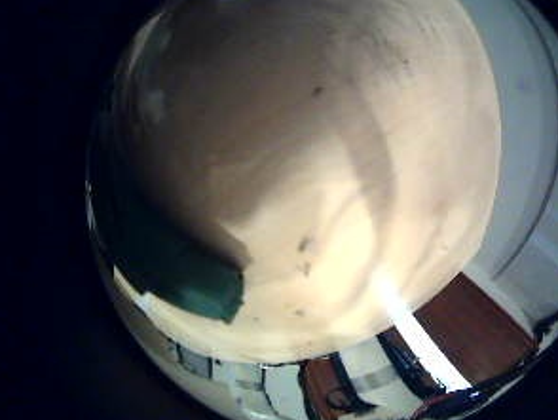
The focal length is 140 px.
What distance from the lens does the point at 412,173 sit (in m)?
0.044

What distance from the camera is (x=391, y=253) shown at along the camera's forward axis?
0.069m

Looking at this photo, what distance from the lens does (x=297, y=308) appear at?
0.096m

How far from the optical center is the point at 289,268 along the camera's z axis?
7.3cm

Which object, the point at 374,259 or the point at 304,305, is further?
the point at 304,305

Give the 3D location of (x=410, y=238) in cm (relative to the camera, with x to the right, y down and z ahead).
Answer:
(7.8, 2.3, 6.3)

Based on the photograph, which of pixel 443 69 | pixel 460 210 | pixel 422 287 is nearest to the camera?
pixel 443 69

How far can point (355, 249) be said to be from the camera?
6.6 cm

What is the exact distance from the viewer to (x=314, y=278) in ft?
0.252

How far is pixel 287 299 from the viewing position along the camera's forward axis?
8.8cm

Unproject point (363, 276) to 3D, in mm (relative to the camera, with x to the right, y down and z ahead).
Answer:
(50, 46, 78)

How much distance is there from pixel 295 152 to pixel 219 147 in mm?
26

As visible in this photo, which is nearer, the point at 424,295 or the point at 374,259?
the point at 374,259

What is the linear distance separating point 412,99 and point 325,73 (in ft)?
0.130

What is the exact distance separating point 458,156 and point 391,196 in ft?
0.195

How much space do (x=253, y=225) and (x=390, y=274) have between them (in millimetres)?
99

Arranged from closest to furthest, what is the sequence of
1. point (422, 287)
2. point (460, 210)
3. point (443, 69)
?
point (443, 69)
point (460, 210)
point (422, 287)

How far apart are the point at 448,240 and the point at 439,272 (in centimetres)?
7.0

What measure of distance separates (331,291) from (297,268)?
0.035m

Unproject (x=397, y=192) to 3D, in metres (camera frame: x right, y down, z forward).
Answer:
(0.053, -0.006, 0.049)

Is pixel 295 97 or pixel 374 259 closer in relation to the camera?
pixel 295 97

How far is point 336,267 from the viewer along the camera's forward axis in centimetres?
7.2

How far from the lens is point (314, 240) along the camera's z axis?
0.063 meters
